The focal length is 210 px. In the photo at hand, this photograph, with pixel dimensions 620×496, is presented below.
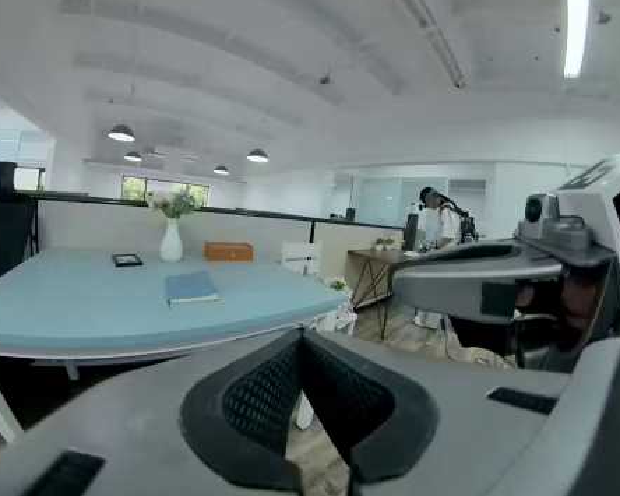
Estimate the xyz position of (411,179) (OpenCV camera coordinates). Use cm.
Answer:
(255.7, -167.7, 487.7)

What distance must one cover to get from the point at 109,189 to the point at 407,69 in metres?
7.362

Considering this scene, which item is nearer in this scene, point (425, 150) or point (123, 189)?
point (425, 150)

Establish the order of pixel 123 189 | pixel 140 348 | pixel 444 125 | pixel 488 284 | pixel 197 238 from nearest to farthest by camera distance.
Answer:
pixel 488 284
pixel 140 348
pixel 197 238
pixel 444 125
pixel 123 189

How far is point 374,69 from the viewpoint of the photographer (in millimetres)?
2741

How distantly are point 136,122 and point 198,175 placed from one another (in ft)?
7.568

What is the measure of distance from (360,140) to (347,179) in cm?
164.9

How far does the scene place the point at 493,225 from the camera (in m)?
3.072

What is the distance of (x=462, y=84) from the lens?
7.750 feet

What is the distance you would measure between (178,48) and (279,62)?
1850 millimetres

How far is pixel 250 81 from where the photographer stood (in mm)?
3440

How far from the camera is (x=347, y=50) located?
2.331 m

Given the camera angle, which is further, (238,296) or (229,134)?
(229,134)

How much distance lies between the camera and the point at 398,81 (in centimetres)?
307.2

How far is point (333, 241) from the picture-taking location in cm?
195.1

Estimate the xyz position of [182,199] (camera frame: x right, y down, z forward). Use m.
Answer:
(-0.561, -0.209, 0.816)

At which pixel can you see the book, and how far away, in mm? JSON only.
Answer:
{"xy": [189, 287], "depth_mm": 625}

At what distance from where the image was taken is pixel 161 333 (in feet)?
1.297
